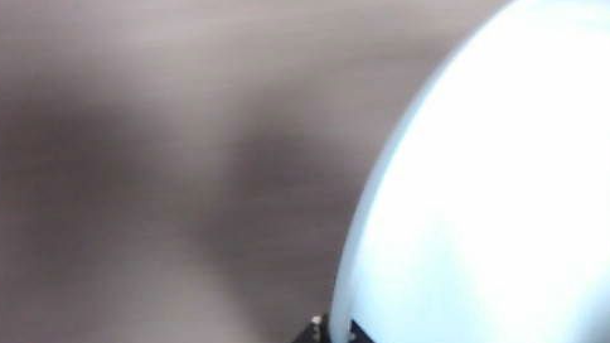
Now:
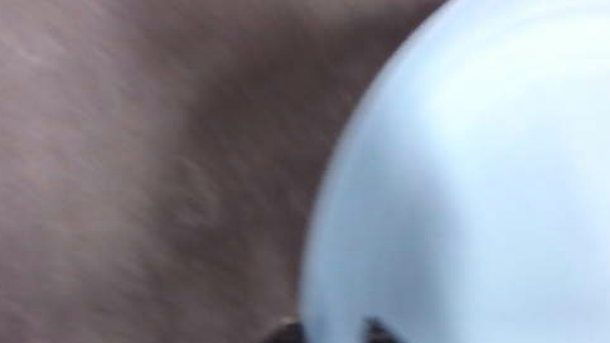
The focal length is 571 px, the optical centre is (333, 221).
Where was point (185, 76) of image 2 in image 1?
out of view
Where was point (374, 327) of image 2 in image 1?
on the gripper
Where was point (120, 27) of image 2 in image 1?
out of view
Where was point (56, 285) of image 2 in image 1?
out of view
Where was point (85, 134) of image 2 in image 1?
out of view
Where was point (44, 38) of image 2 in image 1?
out of view
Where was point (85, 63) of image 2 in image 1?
out of view
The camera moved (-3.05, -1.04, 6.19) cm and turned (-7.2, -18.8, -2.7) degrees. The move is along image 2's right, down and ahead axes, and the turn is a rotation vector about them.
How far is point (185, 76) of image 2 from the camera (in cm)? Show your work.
Same point in image 1: out of view, so can't triangulate
Estimated depth ≈ 19.5 cm
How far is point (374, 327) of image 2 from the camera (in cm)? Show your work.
Same point in image 1: it moves with the camera, so can't triangulate
Estimated depth ≈ 12.5 cm
